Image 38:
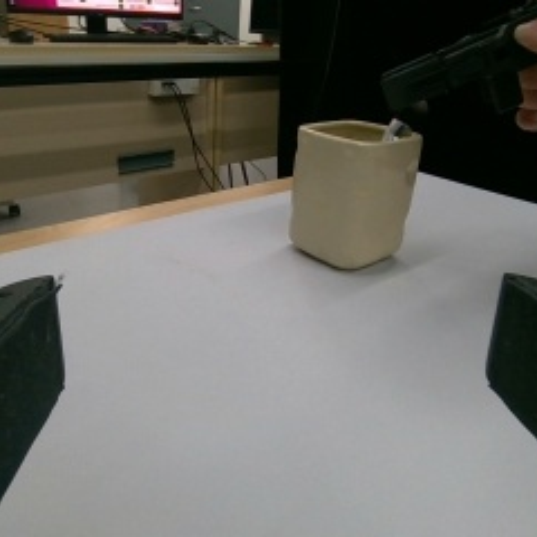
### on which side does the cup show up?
Right

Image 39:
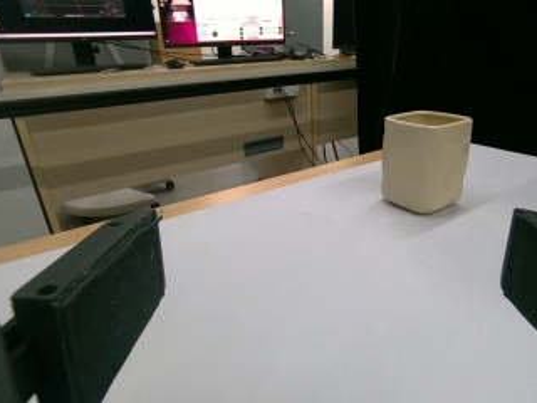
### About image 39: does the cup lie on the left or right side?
Right

